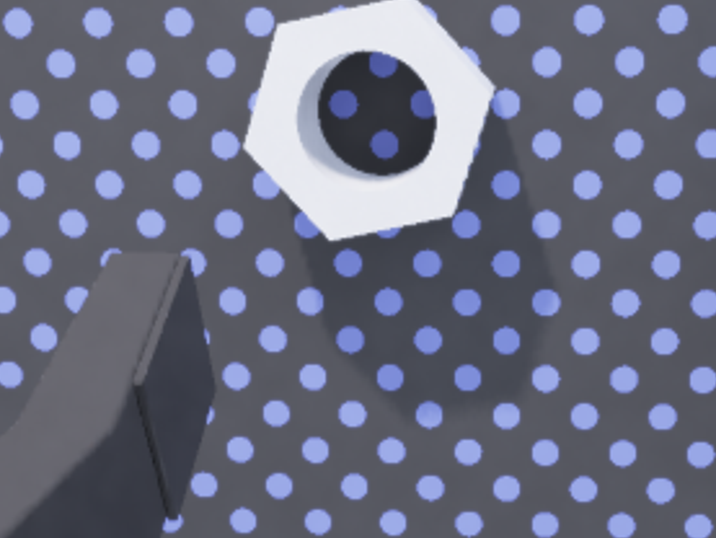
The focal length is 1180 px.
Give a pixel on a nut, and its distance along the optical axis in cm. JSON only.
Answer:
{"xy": [303, 140], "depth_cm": 21.1}

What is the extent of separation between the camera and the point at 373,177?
22.6cm

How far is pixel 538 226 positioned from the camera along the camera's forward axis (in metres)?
0.226

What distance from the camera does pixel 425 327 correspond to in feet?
0.766

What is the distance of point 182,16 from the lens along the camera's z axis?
228 mm
